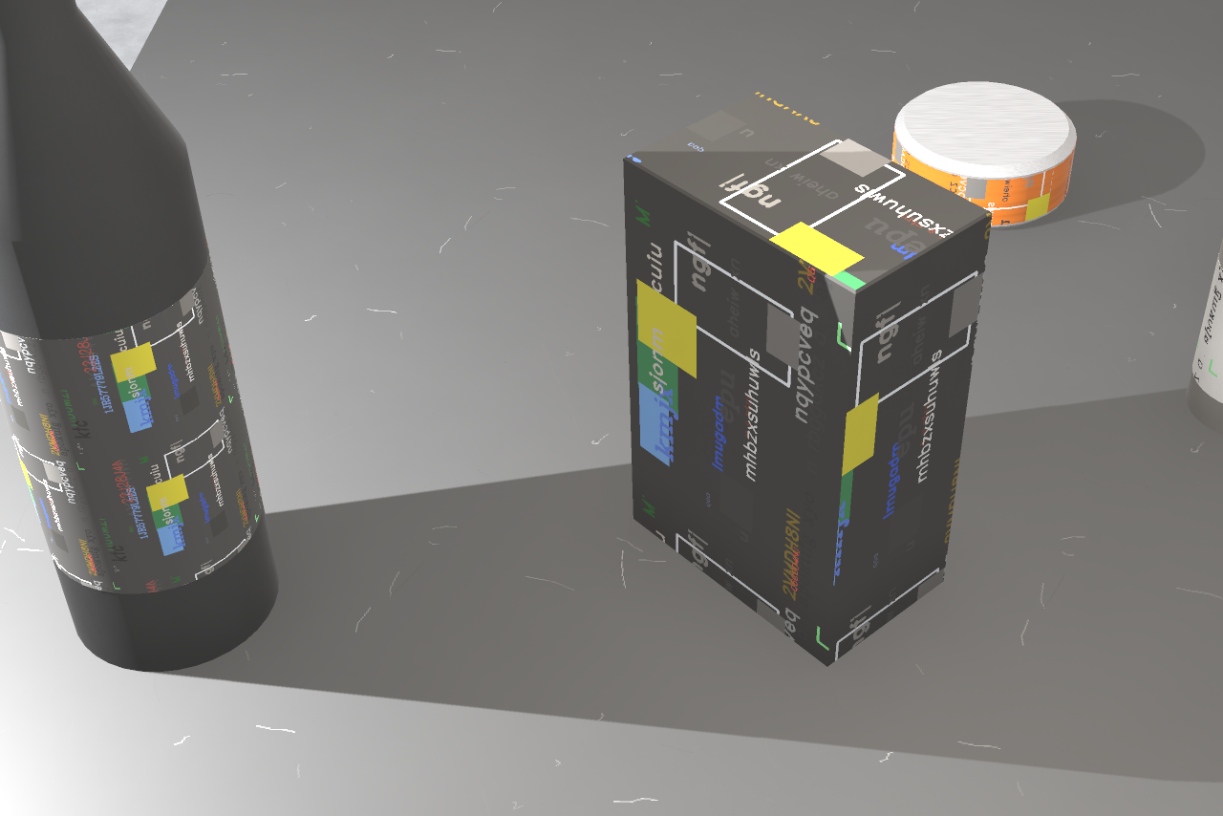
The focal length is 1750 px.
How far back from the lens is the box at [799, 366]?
54.9 centimetres
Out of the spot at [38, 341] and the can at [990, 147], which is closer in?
the spot at [38, 341]
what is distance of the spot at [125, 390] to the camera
54.4 centimetres
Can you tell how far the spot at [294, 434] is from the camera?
72.2 centimetres
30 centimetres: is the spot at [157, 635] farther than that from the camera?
yes
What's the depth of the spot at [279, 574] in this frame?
66.0 centimetres
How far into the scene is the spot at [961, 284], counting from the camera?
55.0 centimetres
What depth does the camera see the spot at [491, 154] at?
88.5 centimetres
